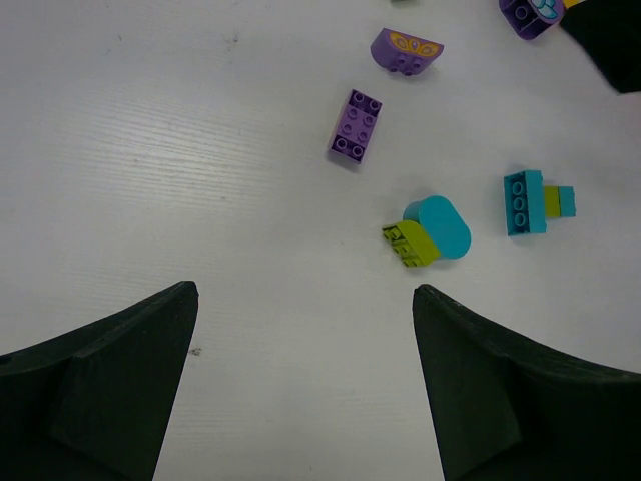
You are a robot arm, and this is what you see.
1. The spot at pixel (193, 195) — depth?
0.329 metres.
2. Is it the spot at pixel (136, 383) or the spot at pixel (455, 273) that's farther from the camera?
The spot at pixel (455, 273).
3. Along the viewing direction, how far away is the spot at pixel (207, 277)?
0.326 metres.
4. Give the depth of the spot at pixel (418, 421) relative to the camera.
0.364 metres.
